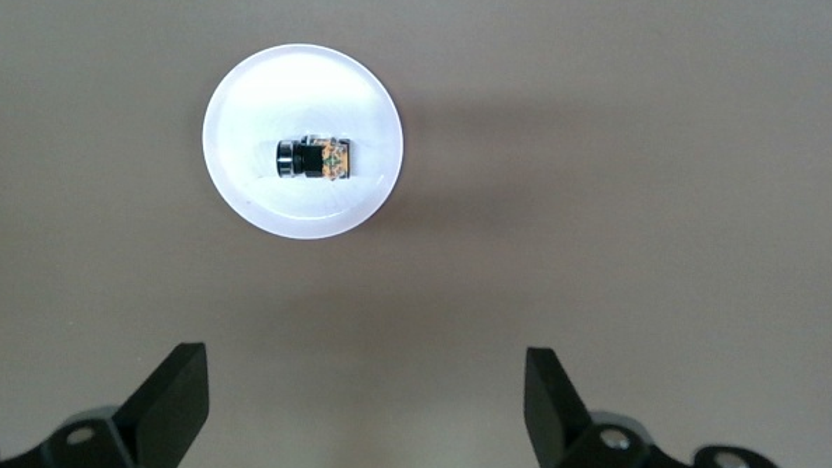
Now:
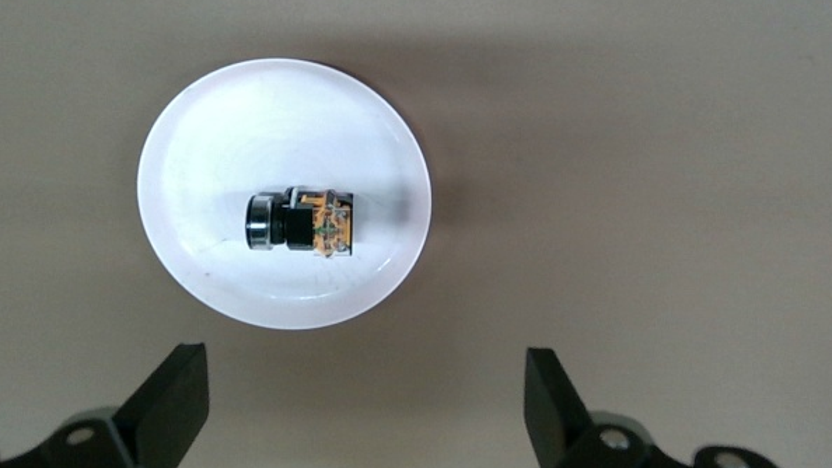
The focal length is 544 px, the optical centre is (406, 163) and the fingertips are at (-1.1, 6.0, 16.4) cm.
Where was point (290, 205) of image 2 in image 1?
[306, 143]
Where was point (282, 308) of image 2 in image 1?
[302, 225]
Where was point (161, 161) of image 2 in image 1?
[218, 120]
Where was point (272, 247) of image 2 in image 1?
[295, 176]
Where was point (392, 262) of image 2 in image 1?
[378, 188]
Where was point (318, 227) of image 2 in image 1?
[325, 159]
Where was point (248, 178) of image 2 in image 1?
[277, 131]
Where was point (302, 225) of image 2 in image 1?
[314, 158]
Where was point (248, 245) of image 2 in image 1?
[278, 175]
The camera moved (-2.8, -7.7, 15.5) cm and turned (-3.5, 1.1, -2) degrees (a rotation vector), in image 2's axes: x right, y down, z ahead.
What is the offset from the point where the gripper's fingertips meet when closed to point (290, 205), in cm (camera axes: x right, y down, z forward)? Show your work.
In image 1: (306, 143)
Lens distortion: small
Without the rotation = (306, 143) rotated by (3.5, -1.1, 2) degrees = (296, 106)
Parallax in y = 106 − 205 = -99 px
Pixels from centre = 106 − 163 = -57 px
Depth = (focal length × move down − pixels from centre × move ahead) / parallax = (544 × (-7.7) − (-57) × 15.5) / (-99) = (-4188.8 − (-883.5)) / (-99) = -3305.3 / (-99) = 33.4 cm
Right of the camera = (x − centre x) × depth / focal length = (290 − 406) × 33.4 / 544 = -7.1 cm
Down from the camera = (y − centre y) × depth / focal length = (205 − 163) × 33.4 / 544 = 2.6 cm
From the fingertips = (right, down, depth) − fingertips = (-7.1, 2.6, 33.4) − (-1.1, 6.0, 16.4) = (-6.0, -3.4, 17.0) cm
Would closing now pinch that exact spot? no
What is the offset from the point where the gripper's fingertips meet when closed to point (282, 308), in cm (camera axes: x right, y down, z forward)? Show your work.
In image 1: (302, 225)
Lens distortion: small
Without the rotation = (302, 225) rotated by (3.5, -1.1, 2) degrees = (290, 188)
Parallax in y = 188 − 308 = -120 px
Pixels from centre = 188 − 163 = 25 px
Depth = (focal length × move down − pixels from centre × move ahead) / parallax = (544 × (-7.7) − 25 × 15.5) / (-120) = (-4188.8 − 387.5) / (-120) = -4576.3 / (-120) = 38.1 cm
Right of the camera = (x − centre x) × depth / focal length = (282 − 406) × 38.1 / 544 = -8.7 cm
Down from the camera = (y − centre y) × depth / focal length = (308 − 163) × 38.1 / 544 = 10.2 cm
From the fingertips = (right, down, depth) − fingertips = (-8.7, 10.2, 38.1) − (-1.1, 6.0, 16.4) = (-7.6, 4.2, 21.7) cm
Would closing now pinch that exact spot? no
